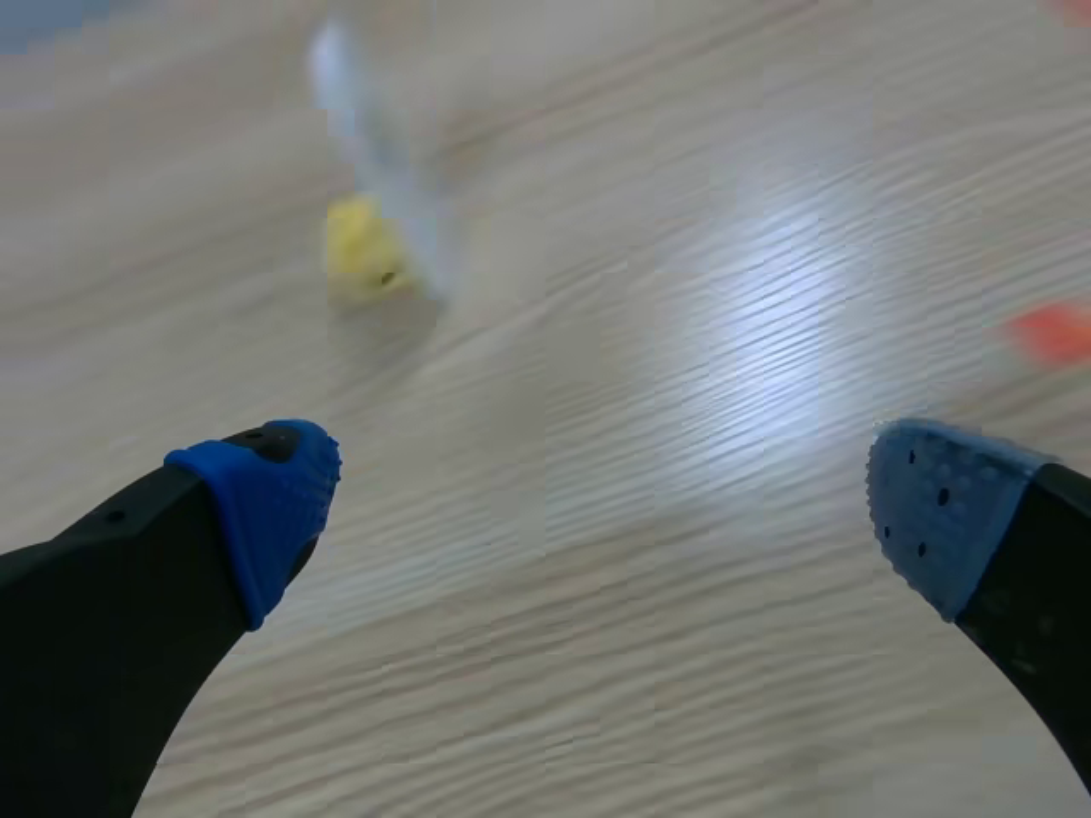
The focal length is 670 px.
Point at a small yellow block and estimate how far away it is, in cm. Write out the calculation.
Location: (369, 264)
Endpoints: (347, 199), (377, 298)
Size in pixels = √((377 - 347)² + (298 - 199)²) = 103 px
Real size ≈ 4.1 cm
Distance from the camera = focal length · real size / size in pixels = 670 · 4.1 / 103 = 26.7 cm
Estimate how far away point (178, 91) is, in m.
0.35
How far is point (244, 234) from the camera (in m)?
0.29
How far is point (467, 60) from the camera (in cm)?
31.3
